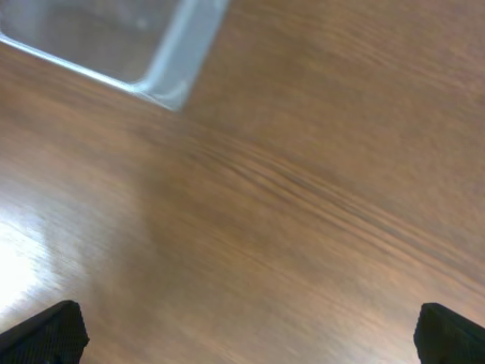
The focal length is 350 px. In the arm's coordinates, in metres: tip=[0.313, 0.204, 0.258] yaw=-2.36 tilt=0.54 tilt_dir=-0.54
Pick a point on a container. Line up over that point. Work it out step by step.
Container: pixel (134, 43)
Going straight down, the gripper lands at: (284, 248)
Offset right in the picture ≈ -0.175 m
Offset up in the picture ≈ 0.233 m
Picture right, in the arm's axes = (cos(yaw), sin(yaw)) = (cos(-2.36), sin(-2.36)) = (-0.710, -0.704)
Picture up, in the arm's axes = (-sin(yaw), cos(yaw)) = (0.704, -0.710)
Move = offset right · picture right + offset up · picture up = -0.175 · (-0.710, -0.704) + 0.233 · (0.704, -0.710) = (0.288, -0.042) m
New position = tip + move = (0.313, 0.204) + (0.288, -0.042) = (0.601, 0.162) m
Distance to move = √(0.288² + (-0.042)²) = 0.291 m
Lined up to begin with (within 0.02 m)? 0.291 ≥ 0.02, so no
